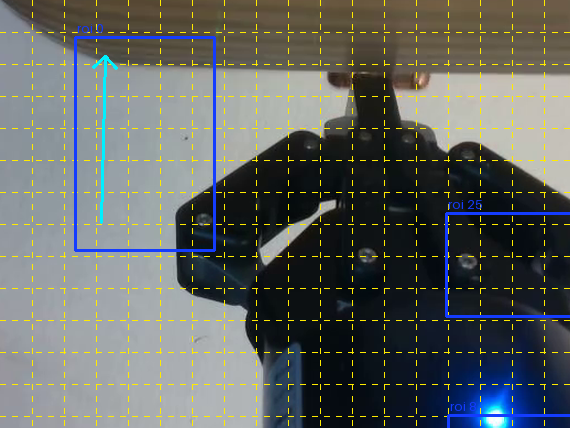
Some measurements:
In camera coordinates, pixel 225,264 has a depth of 15.6 centimetres.
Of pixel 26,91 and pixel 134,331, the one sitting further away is pixel 134,331.
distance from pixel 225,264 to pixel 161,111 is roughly 34.7 centimetres
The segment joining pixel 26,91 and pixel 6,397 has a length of 34.3 centimetres.
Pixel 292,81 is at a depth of 47.3 centimetres.
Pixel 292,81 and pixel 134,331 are 28.6 centimetres apart.
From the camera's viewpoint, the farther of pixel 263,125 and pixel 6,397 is pixel 6,397.
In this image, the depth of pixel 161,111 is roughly 48.3 centimetres.
